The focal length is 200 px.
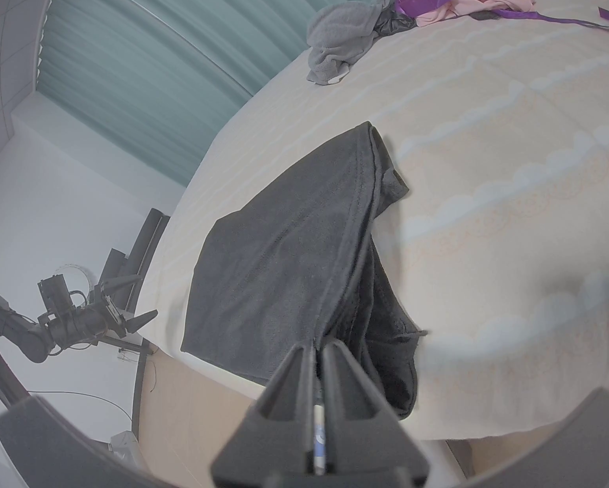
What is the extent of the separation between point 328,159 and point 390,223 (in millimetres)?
83

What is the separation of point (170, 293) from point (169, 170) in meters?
2.365

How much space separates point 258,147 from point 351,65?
269mm

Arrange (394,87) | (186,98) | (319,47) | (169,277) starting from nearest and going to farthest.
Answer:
(394,87), (319,47), (169,277), (186,98)

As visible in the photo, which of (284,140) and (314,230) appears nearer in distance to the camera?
(314,230)

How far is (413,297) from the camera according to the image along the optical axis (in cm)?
10.8

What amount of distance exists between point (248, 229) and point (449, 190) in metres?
0.199

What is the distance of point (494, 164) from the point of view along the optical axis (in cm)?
9.7

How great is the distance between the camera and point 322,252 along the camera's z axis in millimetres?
141

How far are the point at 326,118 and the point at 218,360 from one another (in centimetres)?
34.0

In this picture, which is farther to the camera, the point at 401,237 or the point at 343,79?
the point at 343,79

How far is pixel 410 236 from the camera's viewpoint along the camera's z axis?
0.125 meters

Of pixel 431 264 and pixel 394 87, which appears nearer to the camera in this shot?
pixel 431 264

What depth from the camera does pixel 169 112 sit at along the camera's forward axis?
1493 millimetres

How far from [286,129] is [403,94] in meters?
0.238

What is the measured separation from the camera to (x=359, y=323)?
0.108 meters

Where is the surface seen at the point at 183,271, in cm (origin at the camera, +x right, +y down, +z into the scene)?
(-27.9, 6.4, 43.3)

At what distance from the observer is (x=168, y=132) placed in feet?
5.531

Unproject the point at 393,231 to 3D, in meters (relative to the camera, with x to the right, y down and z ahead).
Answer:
(0.062, -0.009, 0.135)

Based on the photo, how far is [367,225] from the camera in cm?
12.6

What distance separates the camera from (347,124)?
231mm

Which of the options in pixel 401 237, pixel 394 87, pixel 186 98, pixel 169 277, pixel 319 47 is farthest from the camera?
pixel 186 98

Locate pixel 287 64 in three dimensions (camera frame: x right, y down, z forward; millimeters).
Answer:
(-140, -1303, 1181)
